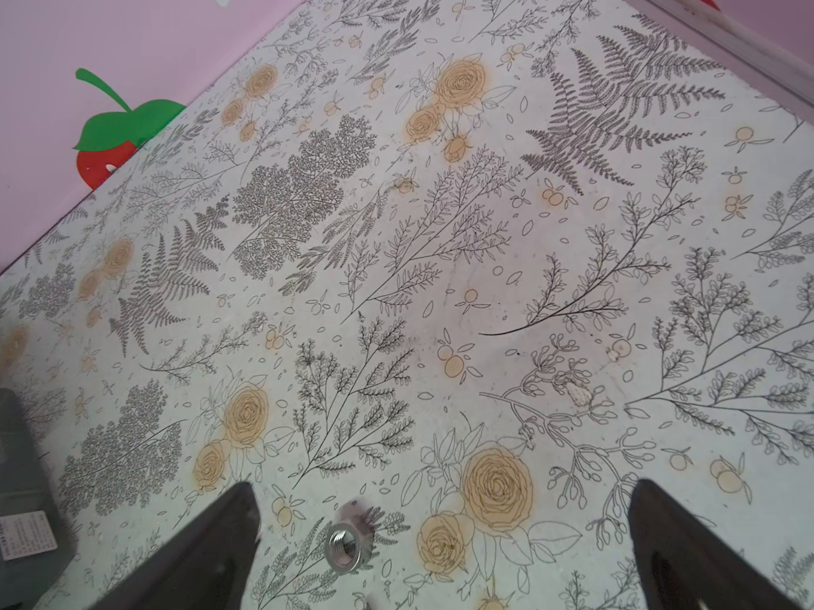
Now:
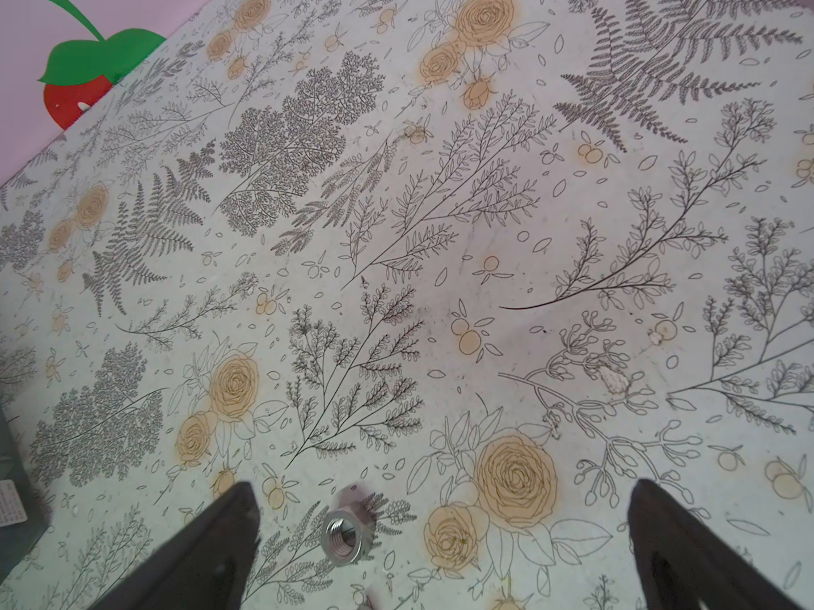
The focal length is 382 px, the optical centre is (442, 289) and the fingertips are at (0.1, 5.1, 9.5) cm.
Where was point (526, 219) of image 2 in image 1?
[499, 256]
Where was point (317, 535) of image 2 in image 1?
[322, 549]
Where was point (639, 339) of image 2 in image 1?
[599, 357]
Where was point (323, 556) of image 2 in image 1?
[327, 567]
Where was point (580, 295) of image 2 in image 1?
[547, 320]
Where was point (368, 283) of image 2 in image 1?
[365, 317]
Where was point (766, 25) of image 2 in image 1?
[695, 84]
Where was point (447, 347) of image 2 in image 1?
[434, 371]
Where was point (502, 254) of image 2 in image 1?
[480, 287]
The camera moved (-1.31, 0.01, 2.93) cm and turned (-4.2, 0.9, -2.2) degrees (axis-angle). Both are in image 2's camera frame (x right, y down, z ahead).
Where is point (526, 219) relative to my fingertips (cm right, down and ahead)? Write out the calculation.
In image 1: (499, 256)
Lens distortion: small
Corrected for the turn = (499, 256) rotated by (4.2, -0.9, 2.2) degrees = (495, 230)
Disparity in x = 495 - 526 = -31 px
Pixels from centre = 495 - 442 = 53 px
Depth = (focal length * move right - pixels from centre * move ahead) / disparity = (382 * (-1.31) - 53 * 2.93) / (-31) = (-500.42 - 155.29) / (-31) = -655.71 / (-31) = 21.2 cm
Right of the camera ≈ 4.6 cm
Down from the camera ≈ -3.6 cm
Offset = (right, down, depth) - fingertips = (4.6, -3.6, 21.2) - (0.1, 5.1, 9.5) = (4.5, -8.7, 11.7) cm
Would closing now pinch that exact spot? no
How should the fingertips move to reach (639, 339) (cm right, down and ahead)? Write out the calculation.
In image 1: (599, 357)
Lens distortion: small
Corrected for the turn = (599, 357) rotated by (4.2, -0.9, 2.2) degrees = (588, 334)
Disparity in x = 588 - 639 = -51 px
Pixels from centre = 588 - 442 = 146 px
Depth = (focal length * move right - pixels from centre * move ahead) / disparity = (382 * (-1.31) - 146 * 2.93) / (-51) = (-500.42 - 427.78) / (-51) = -928.2 / (-51) = 18.2 cm
Right of the camera ≈ 9.4 cm
Down from the camera ≈ 2.2 cm
Offset = (right, down, depth) - fingertips = (9.4, 2.2, 18.2) - (0.1, 5.1, 9.5) = (9.3, -2.9, 8.7) cm
Would closing now pinch that exact spot? no
